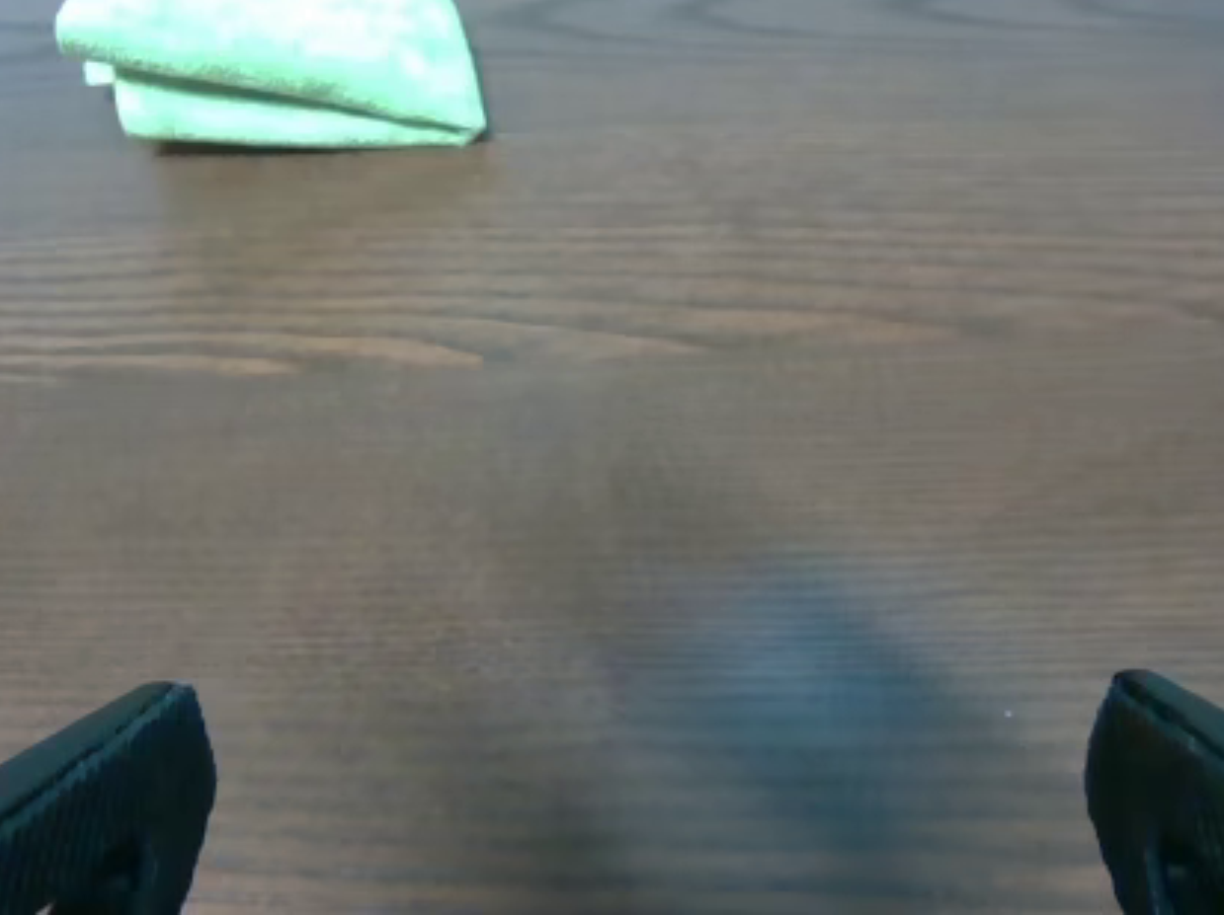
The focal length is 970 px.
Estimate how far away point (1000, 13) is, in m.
0.491
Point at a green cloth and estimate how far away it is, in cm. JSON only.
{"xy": [285, 45], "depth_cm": 37.8}
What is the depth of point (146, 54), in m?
0.361
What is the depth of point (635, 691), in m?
0.239
